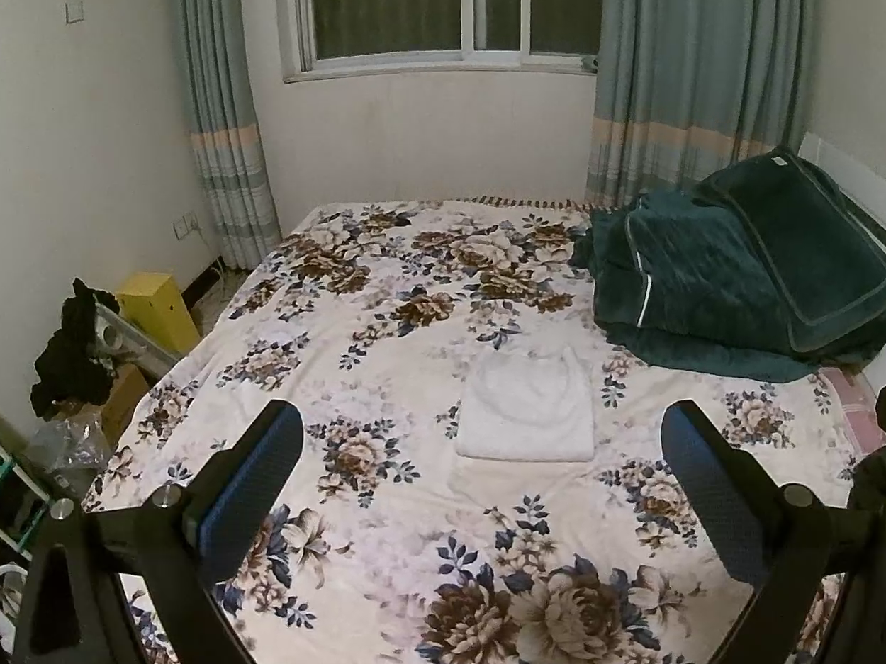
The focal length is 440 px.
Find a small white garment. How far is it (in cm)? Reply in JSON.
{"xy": [526, 410], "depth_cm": 81.6}
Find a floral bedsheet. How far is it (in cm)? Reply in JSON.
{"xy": [406, 538], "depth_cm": 58.2}
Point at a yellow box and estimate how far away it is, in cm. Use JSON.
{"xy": [154, 308], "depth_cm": 139.1}
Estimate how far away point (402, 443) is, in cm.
74.1
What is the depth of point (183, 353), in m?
1.569
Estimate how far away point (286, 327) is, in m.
1.019
